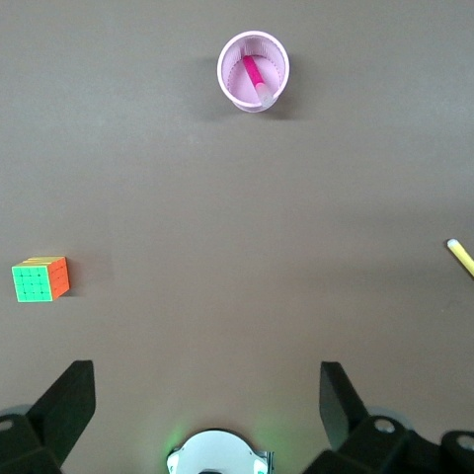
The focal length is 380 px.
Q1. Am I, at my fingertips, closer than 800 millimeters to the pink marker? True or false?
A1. True.

